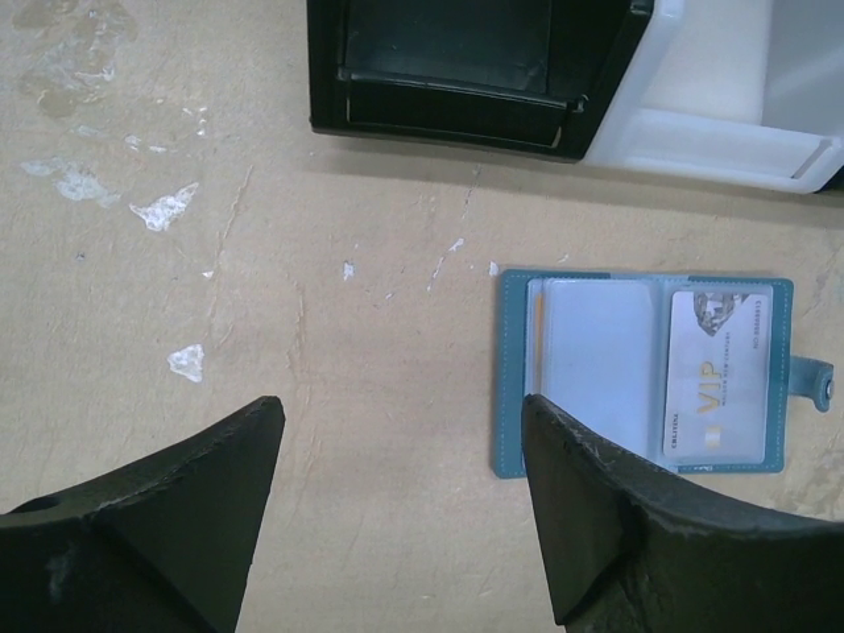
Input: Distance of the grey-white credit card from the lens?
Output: 263 mm.
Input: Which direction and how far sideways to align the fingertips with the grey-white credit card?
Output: Right: 159 mm.
